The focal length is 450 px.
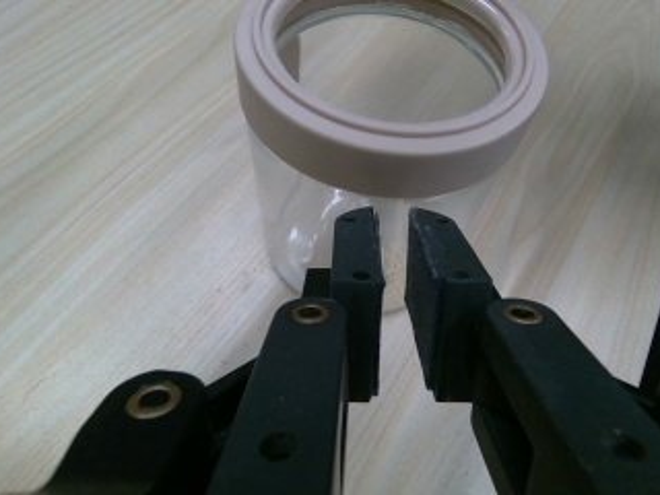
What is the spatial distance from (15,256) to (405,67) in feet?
0.68

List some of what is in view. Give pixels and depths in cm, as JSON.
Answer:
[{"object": "jar", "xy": [388, 124], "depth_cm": 9.5}]

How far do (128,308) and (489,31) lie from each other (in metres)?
0.15

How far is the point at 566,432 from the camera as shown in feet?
0.16

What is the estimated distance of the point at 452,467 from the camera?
14.6 centimetres

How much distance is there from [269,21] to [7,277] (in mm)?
141

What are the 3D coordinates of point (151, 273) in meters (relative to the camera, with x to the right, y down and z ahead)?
(-0.069, 0.010, 0.179)

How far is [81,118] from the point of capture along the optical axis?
8.62 inches

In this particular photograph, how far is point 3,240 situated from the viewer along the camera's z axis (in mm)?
184

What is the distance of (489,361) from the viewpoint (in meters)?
0.07

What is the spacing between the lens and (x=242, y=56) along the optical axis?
0.10 m

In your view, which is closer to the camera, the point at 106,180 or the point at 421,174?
the point at 421,174

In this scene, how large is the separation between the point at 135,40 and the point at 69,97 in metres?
0.05

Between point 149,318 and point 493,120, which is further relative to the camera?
point 149,318

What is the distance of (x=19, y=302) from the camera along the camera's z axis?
0.17 metres

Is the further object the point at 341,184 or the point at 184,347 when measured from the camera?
the point at 184,347

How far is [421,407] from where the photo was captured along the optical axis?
156 millimetres

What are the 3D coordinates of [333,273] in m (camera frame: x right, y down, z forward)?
(0.001, 0.005, 0.083)
